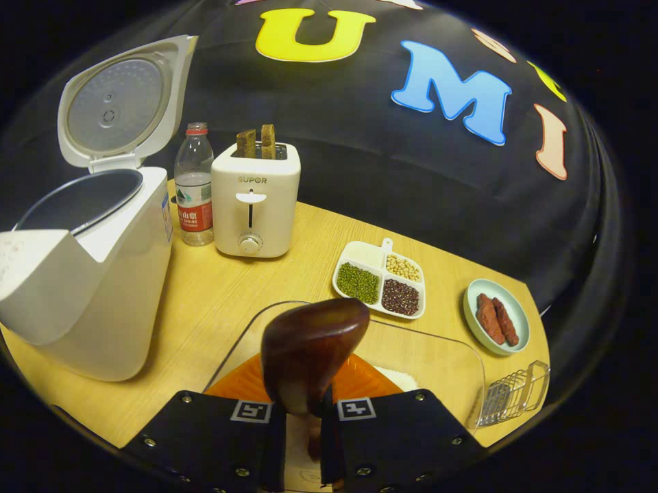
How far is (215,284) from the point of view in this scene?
272 mm

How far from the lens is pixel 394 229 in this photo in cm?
59.8

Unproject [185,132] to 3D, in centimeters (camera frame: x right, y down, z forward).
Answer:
(-41.5, -39.8, 47.4)

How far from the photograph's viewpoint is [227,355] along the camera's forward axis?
19.6 cm

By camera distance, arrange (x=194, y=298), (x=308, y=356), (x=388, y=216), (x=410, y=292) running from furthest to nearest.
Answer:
(x=388, y=216), (x=410, y=292), (x=194, y=298), (x=308, y=356)

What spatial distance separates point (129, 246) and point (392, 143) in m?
0.55

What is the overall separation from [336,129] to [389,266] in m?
0.38

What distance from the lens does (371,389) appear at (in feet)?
0.26

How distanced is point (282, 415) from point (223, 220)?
0.28m

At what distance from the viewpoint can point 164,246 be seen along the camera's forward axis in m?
0.21

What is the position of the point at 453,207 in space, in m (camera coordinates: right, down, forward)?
(0.342, -0.121, 0.526)

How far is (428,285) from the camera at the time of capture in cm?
37.4

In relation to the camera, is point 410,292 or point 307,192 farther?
point 307,192

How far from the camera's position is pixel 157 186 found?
174 millimetres

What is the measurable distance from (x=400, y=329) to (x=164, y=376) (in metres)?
0.30

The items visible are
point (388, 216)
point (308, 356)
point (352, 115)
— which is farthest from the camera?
point (388, 216)

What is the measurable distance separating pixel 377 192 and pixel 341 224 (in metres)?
0.16

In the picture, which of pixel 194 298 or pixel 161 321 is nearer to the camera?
pixel 161 321

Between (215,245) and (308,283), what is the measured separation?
0.560 feet

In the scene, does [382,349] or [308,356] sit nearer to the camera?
[308,356]

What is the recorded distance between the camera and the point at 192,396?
0.05 meters

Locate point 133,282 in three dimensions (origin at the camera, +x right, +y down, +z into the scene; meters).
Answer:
(-0.162, 0.034, 0.128)

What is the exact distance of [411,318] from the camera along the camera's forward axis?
28.5 centimetres
